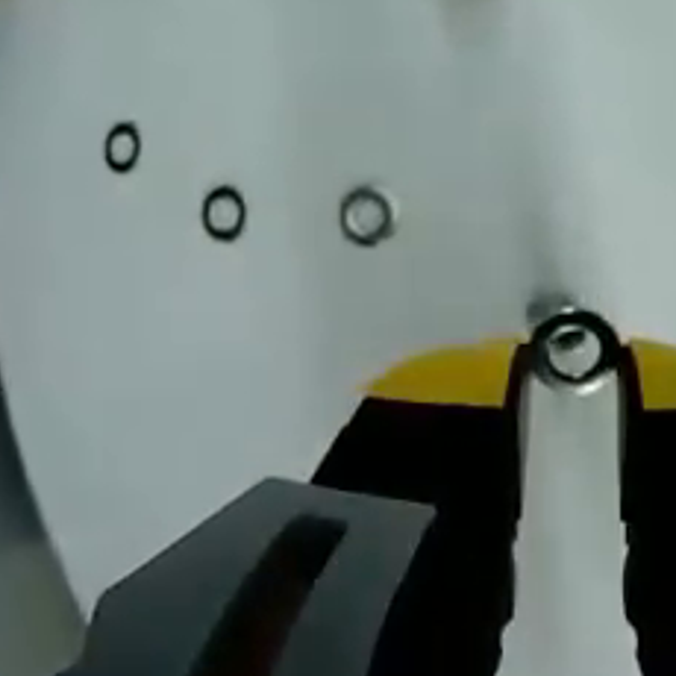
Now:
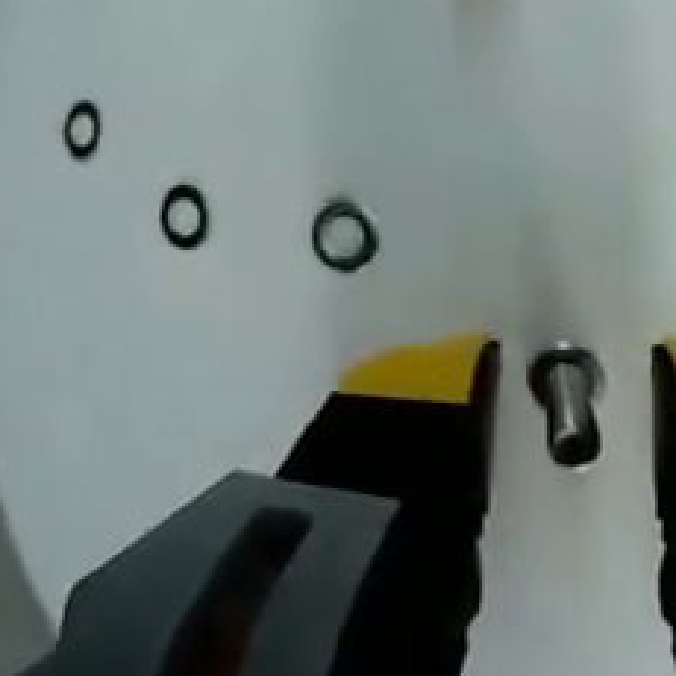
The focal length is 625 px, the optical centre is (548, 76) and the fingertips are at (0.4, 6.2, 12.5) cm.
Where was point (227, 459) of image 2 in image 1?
[263, 463]
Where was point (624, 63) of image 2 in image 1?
[590, 64]
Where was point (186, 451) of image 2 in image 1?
[232, 436]
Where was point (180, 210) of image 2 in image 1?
[220, 207]
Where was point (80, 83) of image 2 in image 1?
[119, 106]
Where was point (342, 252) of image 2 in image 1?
[365, 229]
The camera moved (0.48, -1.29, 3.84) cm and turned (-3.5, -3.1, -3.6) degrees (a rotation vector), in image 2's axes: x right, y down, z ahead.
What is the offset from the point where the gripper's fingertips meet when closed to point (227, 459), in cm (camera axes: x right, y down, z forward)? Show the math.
In image 1: (263, 463)
Lens distortion: too large to triangulate
Depth by eye: about 14.1 cm
Right of the camera: about -9.5 cm
Down from the camera: about 11.4 cm
From the fingertips = (right, down, depth) - fingertips = (-9.5, 11.4, 14.1) - (0.4, 6.2, 12.5) = (-9.9, 5.2, 1.6) cm
Between the fingers? no
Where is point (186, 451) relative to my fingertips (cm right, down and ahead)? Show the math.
In image 1: (232, 436)
Lens distortion: too large to triangulate
Depth by eye: about 14.1 cm
Right of the camera: about -11.0 cm
Down from the camera: about 11.4 cm
From the fingertips = (right, down, depth) - fingertips = (-11.0, 11.4, 14.1) - (0.4, 6.2, 12.5) = (-11.4, 5.2, 1.6) cm
Between the fingers? no
